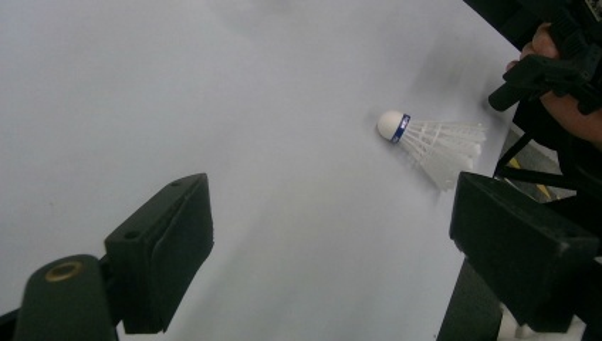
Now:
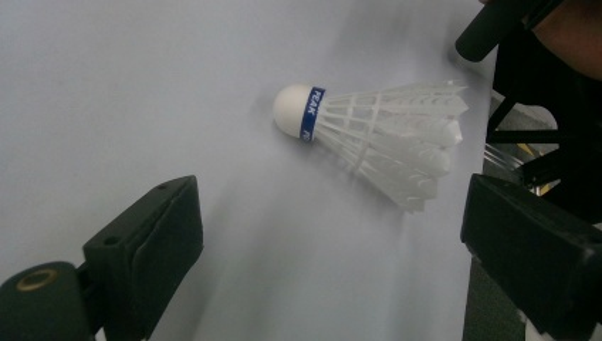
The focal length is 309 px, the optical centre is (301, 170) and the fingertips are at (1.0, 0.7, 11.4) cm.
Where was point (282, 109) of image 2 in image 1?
[384, 123]
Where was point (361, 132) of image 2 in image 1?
[428, 142]
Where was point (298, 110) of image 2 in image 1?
[394, 125]
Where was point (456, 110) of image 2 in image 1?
[480, 139]
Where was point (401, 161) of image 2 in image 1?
[445, 160]
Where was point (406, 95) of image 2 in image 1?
[455, 127]
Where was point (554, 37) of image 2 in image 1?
[552, 106]
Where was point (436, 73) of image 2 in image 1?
[473, 114]
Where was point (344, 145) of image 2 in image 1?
[415, 148]
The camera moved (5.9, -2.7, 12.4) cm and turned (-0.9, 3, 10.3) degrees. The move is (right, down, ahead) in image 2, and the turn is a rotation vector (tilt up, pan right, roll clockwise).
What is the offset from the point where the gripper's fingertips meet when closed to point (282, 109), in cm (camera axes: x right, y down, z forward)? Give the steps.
In image 1: (384, 123)
Lens distortion: small
With the camera's turn undone = (384, 123) rotated by (0.9, -3, -10.3) degrees = (357, 106)
Shift in x = 357 - 282 = 75 px
Pixels from centre = 357 - 301 = 56 px
Depth = (focal length × move right - pixels from centre × move ahead) / shift = (309 × 5.9 - 56 × 12.4) / 75 = (1823.1 - 694.4) / 75 = 1128.7 / 75 = 15.0 cm
Right of the camera = (x - centre x) × depth / focal length = (282 - 301) × 15.0 / 309 = -0.9 cm
Down from the camera = (y - centre y) × depth / focal length = (109 - 170) × 15.0 / 309 = -3.0 cm
Offset = (right, down, depth) - fingertips = (-0.9, -3.0, 15.0) - (1.0, 0.7, 11.4) = (-1.9, -3.7, 3.6) cm
Between the fingers? no
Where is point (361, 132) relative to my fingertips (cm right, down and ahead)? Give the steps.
In image 1: (428, 142)
Lens distortion: small
With the camera's turn undone = (428, 142) rotated by (0.9, -3, -10.3) degrees = (402, 117)
Shift in x = 402 - 361 = 41 px
Pixels from centre = 402 - 301 = 101 px
Depth = (focal length × move right - pixels from centre × move ahead) / shift = (309 × 5.9 - 101 × 12.4) / 41 = (1823.1 - 1252.4) / 41 = 570.7 / 41 = 13.9 cm
Right of the camera = (x - centre x) × depth / focal length = (361 - 301) × 13.9 / 309 = 2.7 cm
Down from the camera = (y - centre y) × depth / focal length = (132 - 170) × 13.9 / 309 = -1.7 cm
Offset = (right, down, depth) - fingertips = (2.7, -1.7, 13.9) - (1.0, 0.7, 11.4) = (1.7, -2.4, 2.5) cm
Between the fingers? no
